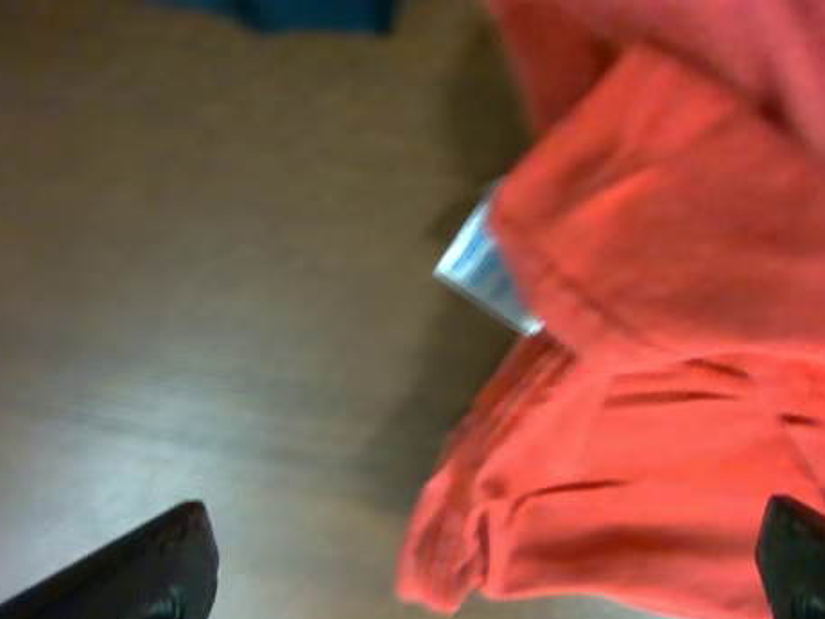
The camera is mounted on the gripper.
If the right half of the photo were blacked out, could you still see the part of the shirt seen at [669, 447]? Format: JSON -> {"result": "no"}
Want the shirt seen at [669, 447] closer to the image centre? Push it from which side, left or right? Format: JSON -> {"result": "right"}
